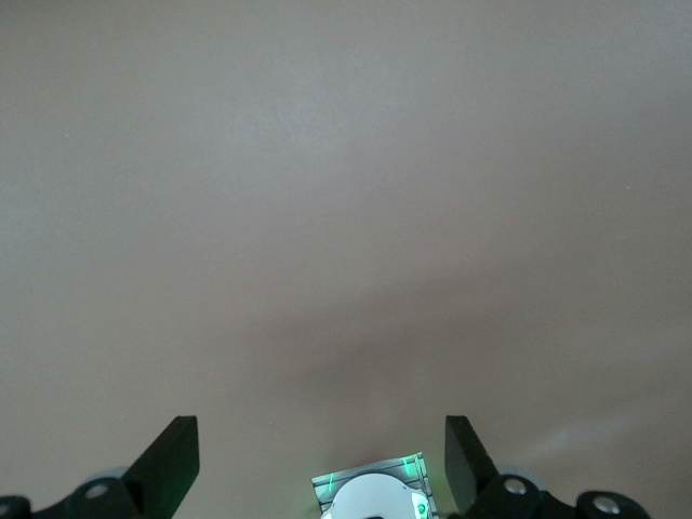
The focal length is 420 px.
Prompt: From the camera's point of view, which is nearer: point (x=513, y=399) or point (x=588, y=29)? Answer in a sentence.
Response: Checking point (x=513, y=399) against point (x=588, y=29), the one with less depth is point (x=588, y=29).

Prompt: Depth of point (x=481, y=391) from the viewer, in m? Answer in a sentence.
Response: The camera is separated from point (x=481, y=391) by 0.697 m.

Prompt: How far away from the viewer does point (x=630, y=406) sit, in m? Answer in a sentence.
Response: From where the picture was taken, point (x=630, y=406) is about 0.712 m away.

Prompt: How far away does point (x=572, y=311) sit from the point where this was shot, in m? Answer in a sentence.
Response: The estimated depth of point (x=572, y=311) from the camera is 0.677 m.

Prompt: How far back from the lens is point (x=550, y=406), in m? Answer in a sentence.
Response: From the viewpoint of this photo, point (x=550, y=406) is 0.706 m away.

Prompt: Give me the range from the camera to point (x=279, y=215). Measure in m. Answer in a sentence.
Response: In camera coordinates, point (x=279, y=215) has a depth of 0.633 m.

